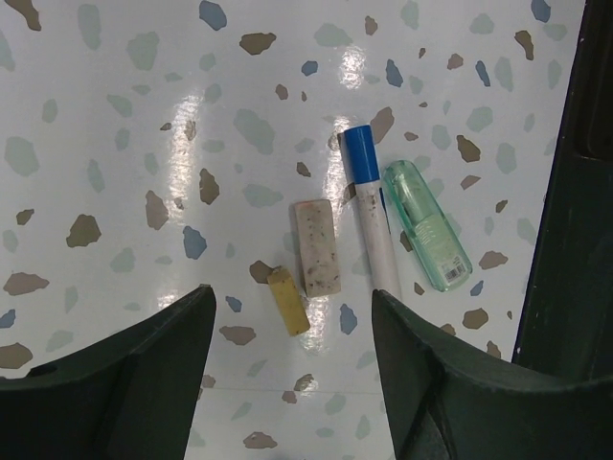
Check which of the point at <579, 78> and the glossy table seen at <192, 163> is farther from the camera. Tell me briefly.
The point at <579, 78>, by depth.
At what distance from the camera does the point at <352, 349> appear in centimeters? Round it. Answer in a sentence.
The depth is 24 cm.
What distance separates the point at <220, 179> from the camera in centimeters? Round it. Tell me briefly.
Looks like 21 cm.
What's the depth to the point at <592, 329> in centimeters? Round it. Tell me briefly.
Depth: 26 cm.
